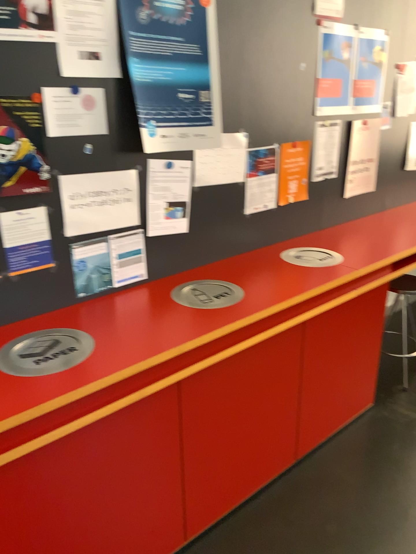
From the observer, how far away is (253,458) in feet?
6.14

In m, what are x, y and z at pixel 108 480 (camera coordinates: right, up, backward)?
(-0.30, -0.63, -1.38)

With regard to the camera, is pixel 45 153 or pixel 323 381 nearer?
pixel 45 153

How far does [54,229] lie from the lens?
1562 millimetres

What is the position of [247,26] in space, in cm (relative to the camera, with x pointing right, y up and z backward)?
(16, 99, -186)

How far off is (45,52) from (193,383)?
113 centimetres

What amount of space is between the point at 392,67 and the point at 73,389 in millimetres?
2411

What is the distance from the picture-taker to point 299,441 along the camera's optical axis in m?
2.08

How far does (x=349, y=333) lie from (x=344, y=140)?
1053 millimetres

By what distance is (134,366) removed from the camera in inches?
52.1

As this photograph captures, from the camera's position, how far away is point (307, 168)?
93.7 inches

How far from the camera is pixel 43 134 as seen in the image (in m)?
1.46

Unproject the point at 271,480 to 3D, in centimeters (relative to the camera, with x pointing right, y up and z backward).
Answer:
(28, -91, -200)

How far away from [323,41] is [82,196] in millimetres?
1412

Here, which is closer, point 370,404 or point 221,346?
point 221,346

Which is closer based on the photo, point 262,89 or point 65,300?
point 65,300

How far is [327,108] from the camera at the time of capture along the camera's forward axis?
2340mm

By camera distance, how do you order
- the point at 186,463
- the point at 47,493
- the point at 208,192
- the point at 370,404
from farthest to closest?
the point at 370,404
the point at 208,192
the point at 186,463
the point at 47,493

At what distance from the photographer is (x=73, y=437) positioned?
125 centimetres

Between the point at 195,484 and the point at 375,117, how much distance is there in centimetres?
211

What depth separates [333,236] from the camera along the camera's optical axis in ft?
8.02

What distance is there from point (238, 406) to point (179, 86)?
4.00 ft

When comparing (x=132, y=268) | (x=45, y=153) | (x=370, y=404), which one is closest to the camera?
(x=45, y=153)
